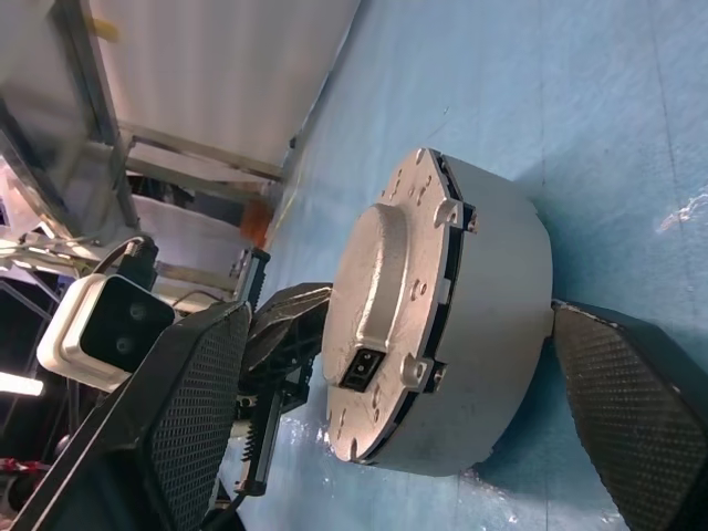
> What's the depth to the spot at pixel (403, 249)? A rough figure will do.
Approx. 11 centimetres
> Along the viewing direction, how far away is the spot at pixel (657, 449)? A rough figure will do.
Approx. 6 centimetres
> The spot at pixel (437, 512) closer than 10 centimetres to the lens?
No
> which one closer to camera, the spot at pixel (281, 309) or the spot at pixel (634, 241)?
The spot at pixel (634, 241)
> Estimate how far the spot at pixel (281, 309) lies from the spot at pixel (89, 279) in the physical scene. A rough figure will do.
Approx. 9 centimetres
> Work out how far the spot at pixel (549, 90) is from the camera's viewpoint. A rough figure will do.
Approx. 15 centimetres
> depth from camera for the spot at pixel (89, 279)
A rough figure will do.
Approx. 19 centimetres
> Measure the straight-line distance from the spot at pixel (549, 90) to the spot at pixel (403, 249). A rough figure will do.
Approx. 9 centimetres
